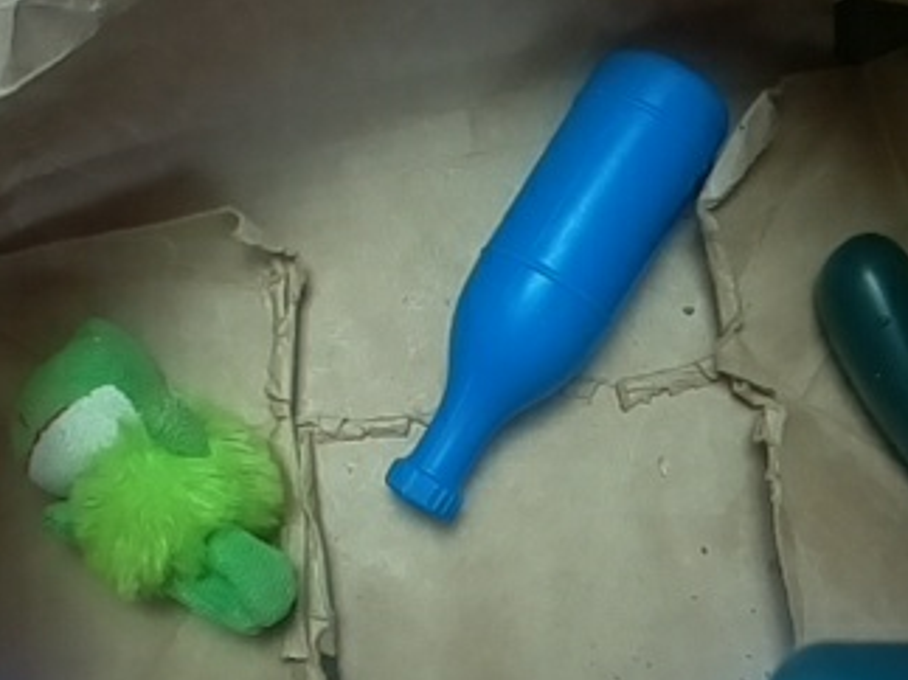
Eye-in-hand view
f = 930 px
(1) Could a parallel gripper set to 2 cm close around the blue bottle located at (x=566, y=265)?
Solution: Nope
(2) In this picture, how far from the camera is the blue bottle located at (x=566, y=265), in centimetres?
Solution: ~19.5 cm
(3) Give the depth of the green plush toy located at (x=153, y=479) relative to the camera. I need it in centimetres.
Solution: ~18.8 cm
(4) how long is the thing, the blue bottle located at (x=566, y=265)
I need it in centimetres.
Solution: ~10.9 cm
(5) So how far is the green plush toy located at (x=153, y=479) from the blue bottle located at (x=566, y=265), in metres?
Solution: ~0.096 m
